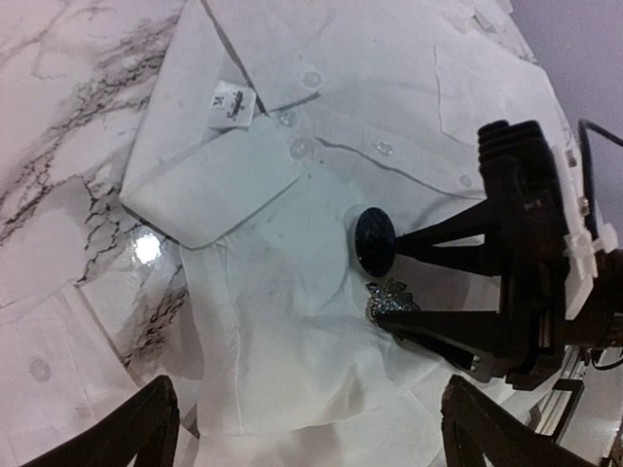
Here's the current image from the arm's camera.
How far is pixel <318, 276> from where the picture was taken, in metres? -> 0.189 metres
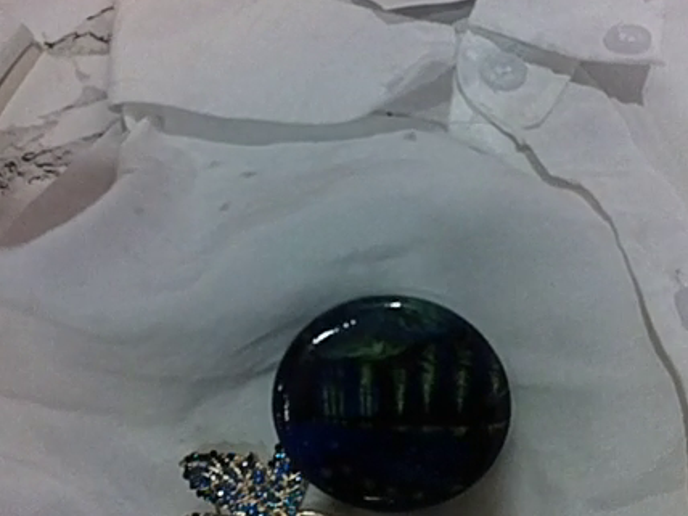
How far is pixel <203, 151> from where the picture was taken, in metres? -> 0.128 metres
